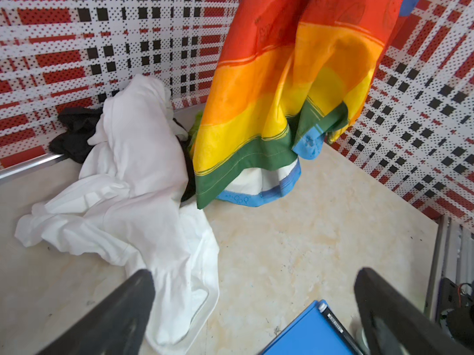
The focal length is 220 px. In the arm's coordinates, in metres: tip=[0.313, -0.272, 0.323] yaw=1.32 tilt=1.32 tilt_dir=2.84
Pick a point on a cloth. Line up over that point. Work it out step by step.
Cloth: at (316, 15)
Going straight down, the gripper lands: below the image
Error right in the image ≈ 0.047 m
Error up in the image ≈ 0.188 m
Image right, in the arm's axes = (cos(yaw), sin(yaw)) = (cos(1.32), sin(1.32)) = (0.248, 0.969)
Image up, in the arm's axes = (-sin(yaw), cos(yaw)) = (-0.969, 0.248)
Move = error right * image right + error up * image up = 0.047 * (0.248, 0.969) + 0.188 * (-0.969, 0.248) = (-0.171, 0.092) m
Target = tip + move = (0.313, -0.272) + (-0.171, 0.092) = (0.142, -0.180) m
Length of the move = sqrt((-0.171)^2 + 0.092^2) = 0.194 m
Lined up already (within 0.02 m)? 0.194 >= 0.02, so no
